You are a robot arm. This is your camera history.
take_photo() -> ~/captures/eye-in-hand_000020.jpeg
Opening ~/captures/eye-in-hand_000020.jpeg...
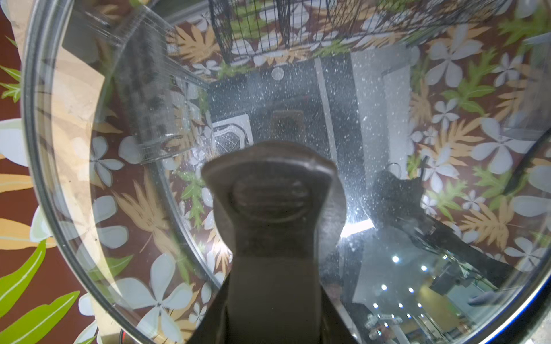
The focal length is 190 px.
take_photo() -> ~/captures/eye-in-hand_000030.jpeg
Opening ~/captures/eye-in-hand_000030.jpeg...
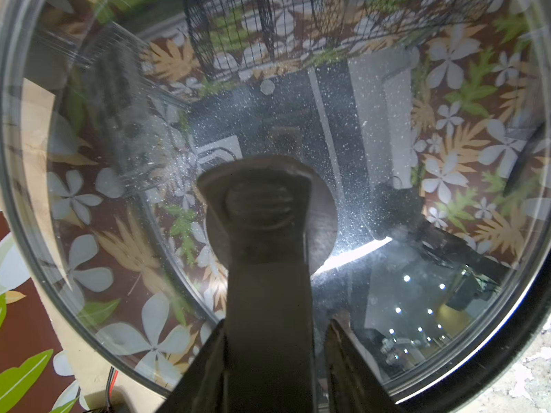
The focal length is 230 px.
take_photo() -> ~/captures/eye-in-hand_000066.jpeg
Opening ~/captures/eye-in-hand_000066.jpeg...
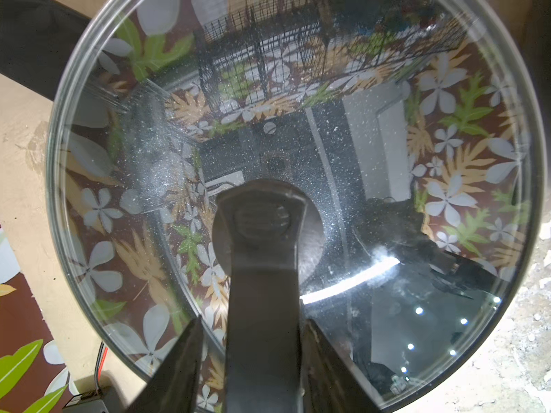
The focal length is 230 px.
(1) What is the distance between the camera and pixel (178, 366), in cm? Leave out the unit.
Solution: 6.7
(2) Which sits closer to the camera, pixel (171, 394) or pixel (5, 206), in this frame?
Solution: pixel (171, 394)
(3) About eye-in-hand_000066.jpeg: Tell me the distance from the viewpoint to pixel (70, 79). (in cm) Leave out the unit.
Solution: 12.7
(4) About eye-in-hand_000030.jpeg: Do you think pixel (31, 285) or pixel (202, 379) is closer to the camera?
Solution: pixel (202, 379)
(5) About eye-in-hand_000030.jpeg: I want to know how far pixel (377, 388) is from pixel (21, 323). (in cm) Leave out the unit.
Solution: 44.0
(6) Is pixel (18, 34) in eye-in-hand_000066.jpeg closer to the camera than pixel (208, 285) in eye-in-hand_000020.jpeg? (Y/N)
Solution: N.
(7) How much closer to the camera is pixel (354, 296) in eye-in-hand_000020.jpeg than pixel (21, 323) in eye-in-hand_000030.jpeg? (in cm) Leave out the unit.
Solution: 17.2
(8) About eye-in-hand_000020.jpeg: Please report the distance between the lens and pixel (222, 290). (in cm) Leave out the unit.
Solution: 7.6
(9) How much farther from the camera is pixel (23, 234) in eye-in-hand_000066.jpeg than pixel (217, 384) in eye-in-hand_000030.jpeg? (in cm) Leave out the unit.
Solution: 17.8
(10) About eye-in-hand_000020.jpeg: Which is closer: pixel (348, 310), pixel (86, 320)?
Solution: pixel (348, 310)
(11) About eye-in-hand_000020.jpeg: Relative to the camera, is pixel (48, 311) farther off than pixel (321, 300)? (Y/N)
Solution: Y.
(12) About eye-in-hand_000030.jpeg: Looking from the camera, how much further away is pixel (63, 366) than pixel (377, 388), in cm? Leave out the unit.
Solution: 27.9
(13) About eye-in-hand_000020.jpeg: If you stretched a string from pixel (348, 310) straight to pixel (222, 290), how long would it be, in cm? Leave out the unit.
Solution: 4.7
